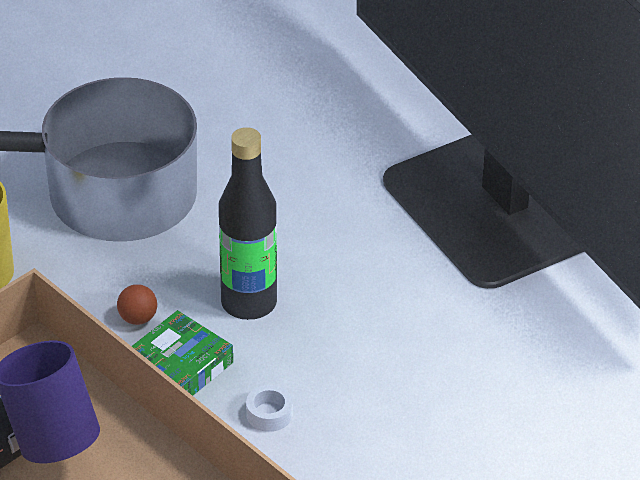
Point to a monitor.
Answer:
(526, 132)

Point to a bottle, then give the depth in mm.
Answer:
(247, 233), 2518 mm

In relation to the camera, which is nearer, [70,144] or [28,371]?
[28,371]

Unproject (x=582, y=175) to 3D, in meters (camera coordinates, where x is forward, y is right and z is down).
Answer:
(2.511, 0.269, -0.066)

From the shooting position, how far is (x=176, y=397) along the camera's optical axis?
8.006 feet

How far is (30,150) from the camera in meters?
2.674

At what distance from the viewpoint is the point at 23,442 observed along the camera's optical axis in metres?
2.369

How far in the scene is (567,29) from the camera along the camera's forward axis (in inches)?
95.80

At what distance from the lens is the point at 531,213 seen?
2714 millimetres

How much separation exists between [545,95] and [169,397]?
0.495 m

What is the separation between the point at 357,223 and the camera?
2.715 metres

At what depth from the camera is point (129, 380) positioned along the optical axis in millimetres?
2502

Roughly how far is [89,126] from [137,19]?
246 millimetres

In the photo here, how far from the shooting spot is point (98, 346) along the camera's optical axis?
251.8 centimetres

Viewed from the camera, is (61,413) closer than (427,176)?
Yes

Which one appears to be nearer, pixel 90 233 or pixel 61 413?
pixel 61 413

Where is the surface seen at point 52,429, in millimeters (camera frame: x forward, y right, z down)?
(2350, -256, 182)

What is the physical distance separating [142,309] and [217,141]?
313 millimetres

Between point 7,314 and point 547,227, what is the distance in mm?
601
